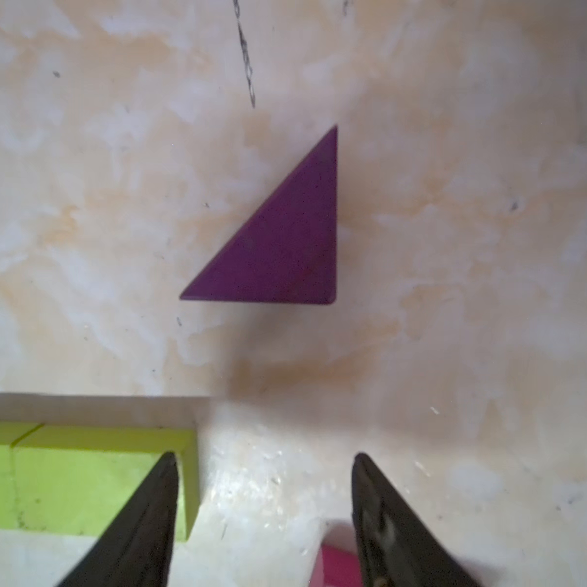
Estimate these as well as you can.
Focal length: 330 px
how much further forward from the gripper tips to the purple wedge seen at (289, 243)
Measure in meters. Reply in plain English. Along the gripper's pointing direction, the purple wedge seen at (289, 243) lies ahead of the fingertips by 0.017 meters.
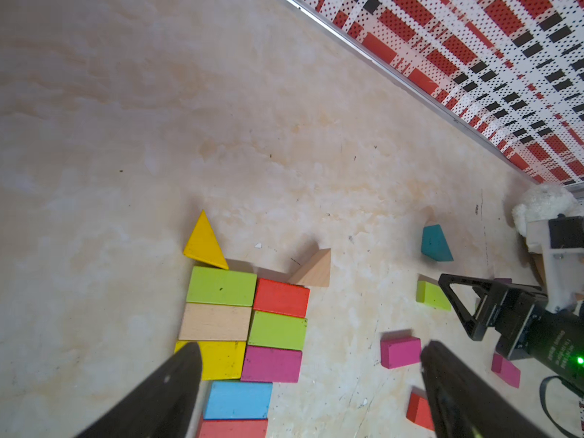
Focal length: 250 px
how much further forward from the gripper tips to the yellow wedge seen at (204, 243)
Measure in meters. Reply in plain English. Along the gripper's pointing direction, the yellow wedge seen at (204, 243) lies ahead of the fingertips by 0.123 meters.
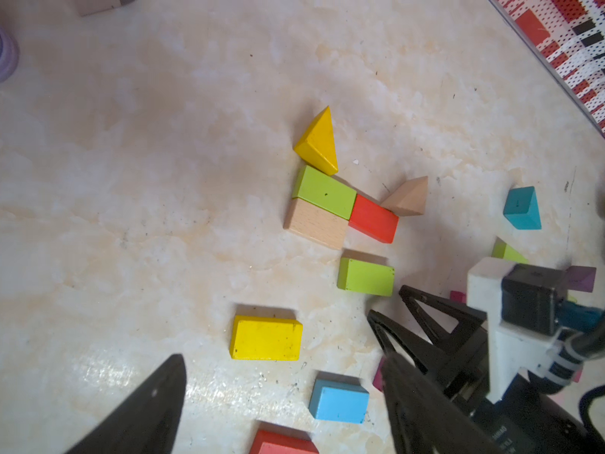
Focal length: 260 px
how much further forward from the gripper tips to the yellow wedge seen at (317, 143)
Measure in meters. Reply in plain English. Along the gripper's pointing direction, the yellow wedge seen at (317, 143) lies ahead of the fingertips by 0.168 meters.
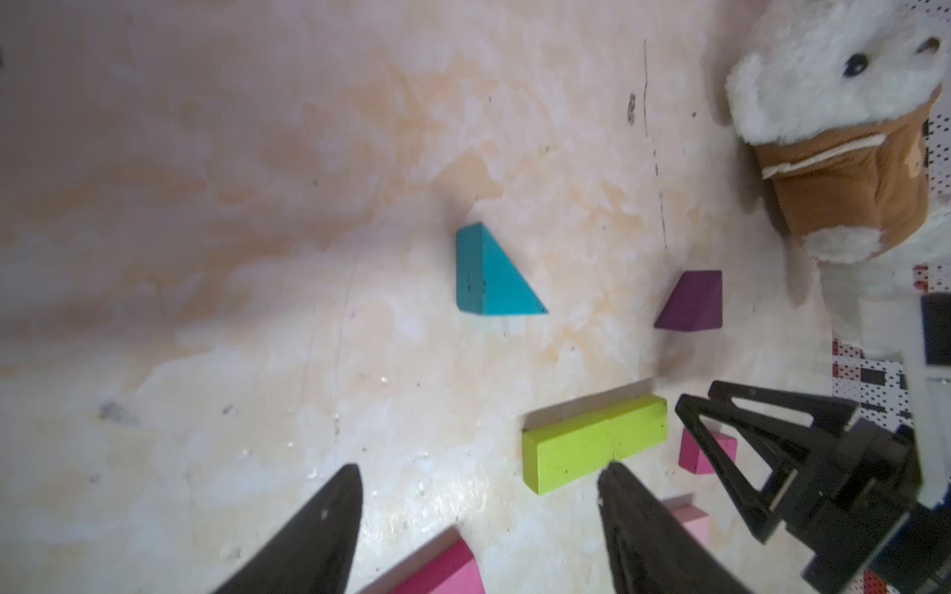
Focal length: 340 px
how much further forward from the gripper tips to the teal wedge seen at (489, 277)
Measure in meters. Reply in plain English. Along the gripper's pointing direction, the teal wedge seen at (489, 277) lies ahead of the fingertips by 0.079 meters.
